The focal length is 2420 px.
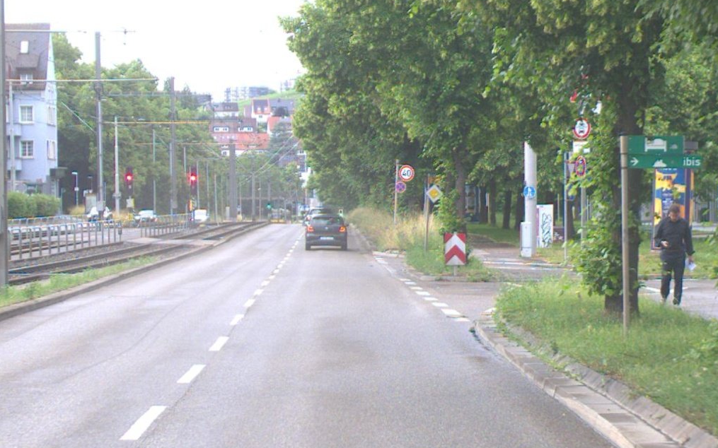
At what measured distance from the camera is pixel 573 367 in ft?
79.1

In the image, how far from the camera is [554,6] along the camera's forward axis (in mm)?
27472

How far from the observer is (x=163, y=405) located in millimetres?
19501

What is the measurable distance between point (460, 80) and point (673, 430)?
43944mm

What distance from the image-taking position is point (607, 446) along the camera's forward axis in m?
16.7

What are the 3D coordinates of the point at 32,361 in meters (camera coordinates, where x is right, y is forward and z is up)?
(-3.39, 25.17, -1.42)

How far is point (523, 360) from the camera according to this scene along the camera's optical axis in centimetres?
2716

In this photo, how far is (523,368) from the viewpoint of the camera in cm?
2560

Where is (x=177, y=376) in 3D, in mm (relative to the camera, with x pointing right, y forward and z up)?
(-1750, 23310, -1459)

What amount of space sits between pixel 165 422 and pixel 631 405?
145 inches

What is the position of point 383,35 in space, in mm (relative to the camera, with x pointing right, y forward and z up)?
(606, 60039, 4636)

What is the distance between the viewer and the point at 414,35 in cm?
6009

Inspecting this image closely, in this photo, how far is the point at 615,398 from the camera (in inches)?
779

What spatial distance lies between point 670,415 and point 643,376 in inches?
138

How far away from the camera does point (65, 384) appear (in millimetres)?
21994

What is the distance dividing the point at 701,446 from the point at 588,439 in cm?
175
